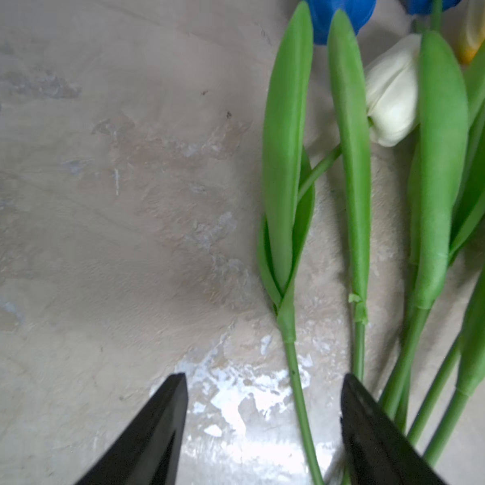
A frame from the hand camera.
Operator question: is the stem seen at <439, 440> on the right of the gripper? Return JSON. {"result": true}
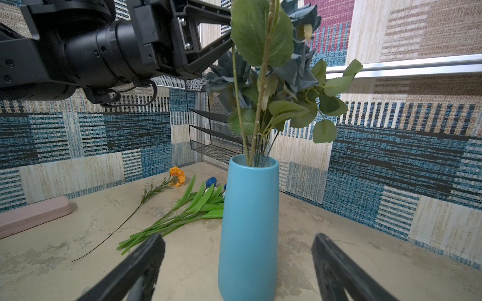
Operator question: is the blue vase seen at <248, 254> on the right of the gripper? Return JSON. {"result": true}
